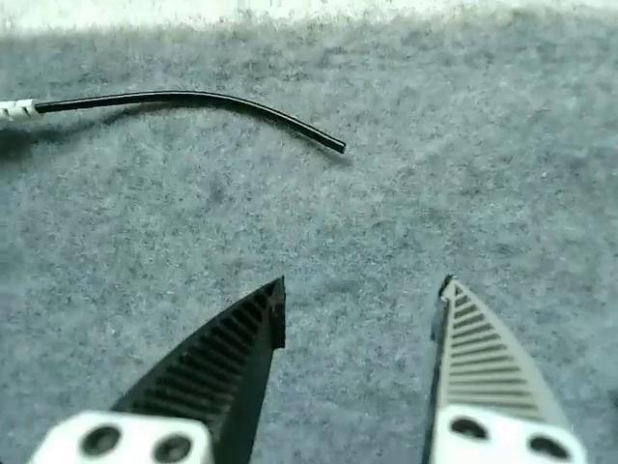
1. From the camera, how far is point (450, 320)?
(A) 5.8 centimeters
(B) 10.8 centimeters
B
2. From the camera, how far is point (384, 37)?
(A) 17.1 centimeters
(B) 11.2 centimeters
A
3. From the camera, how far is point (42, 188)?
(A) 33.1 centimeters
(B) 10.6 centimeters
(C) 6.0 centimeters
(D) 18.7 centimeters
D
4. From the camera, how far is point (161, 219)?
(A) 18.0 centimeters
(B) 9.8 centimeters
A
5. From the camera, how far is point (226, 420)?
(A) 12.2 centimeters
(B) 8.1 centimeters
B
